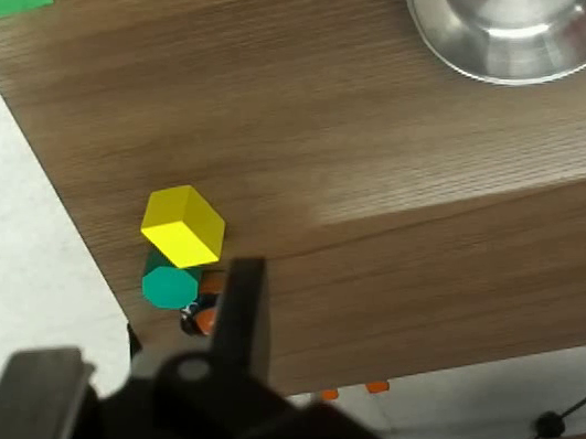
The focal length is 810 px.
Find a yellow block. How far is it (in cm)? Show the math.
Location: (182, 226)
Endpoints: (151, 194), (216, 259)
Span in pixels = sqrt((216 - 151)^2 + (259 - 194)^2) = 92 px
Real span ≈ 6.2 cm
Distance from the camera = focal length * real span / span in pixels = 810 * 6.2 / 92 = 54.6 cm
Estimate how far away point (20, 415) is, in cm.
10.2
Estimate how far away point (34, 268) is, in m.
1.450
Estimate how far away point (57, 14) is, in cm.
46.3
